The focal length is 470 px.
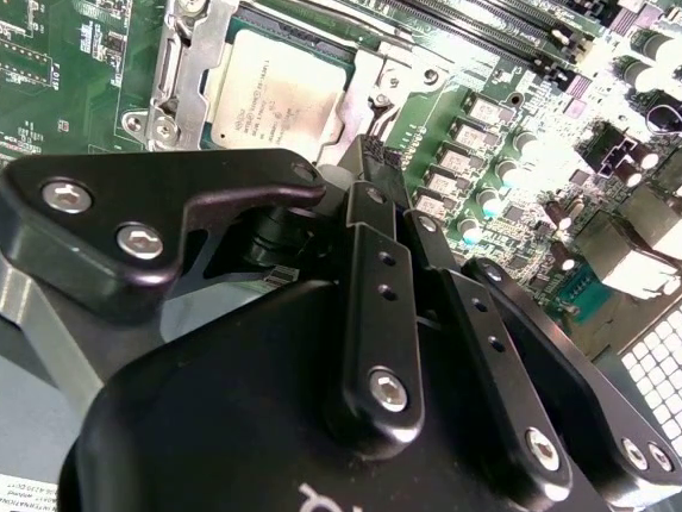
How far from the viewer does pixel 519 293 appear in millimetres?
128

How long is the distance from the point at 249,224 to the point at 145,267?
0.05 m

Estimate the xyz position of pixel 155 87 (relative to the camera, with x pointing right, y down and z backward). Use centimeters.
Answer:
(-6.5, -5.9, -16.3)

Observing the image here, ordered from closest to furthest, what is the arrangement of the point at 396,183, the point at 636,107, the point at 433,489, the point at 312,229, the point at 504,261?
the point at 433,489 → the point at 312,229 → the point at 396,183 → the point at 636,107 → the point at 504,261

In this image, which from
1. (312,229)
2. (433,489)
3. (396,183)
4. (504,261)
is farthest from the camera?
(504,261)

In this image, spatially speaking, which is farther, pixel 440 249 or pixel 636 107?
pixel 636 107

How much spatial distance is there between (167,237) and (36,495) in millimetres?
108

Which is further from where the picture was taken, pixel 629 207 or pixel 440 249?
pixel 629 207

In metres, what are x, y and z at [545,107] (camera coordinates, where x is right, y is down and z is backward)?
(0.075, -0.055, -0.174)

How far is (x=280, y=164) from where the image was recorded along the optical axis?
11.7 cm

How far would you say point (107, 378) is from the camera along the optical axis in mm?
65

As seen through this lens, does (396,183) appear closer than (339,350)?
No

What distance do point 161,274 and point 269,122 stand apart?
0.359ft

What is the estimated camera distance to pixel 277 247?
0.383ft

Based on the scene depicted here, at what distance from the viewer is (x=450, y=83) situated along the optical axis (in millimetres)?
168

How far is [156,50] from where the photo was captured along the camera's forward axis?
0.16 meters

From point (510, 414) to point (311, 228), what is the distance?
64 mm

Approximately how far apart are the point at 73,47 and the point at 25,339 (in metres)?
0.13

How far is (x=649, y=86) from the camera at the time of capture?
0.16 m

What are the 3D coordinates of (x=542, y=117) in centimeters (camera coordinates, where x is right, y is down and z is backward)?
(7.5, -5.2, -17.6)

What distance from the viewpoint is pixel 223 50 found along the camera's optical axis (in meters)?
0.15

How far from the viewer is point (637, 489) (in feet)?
0.28

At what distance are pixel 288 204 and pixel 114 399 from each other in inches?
2.55
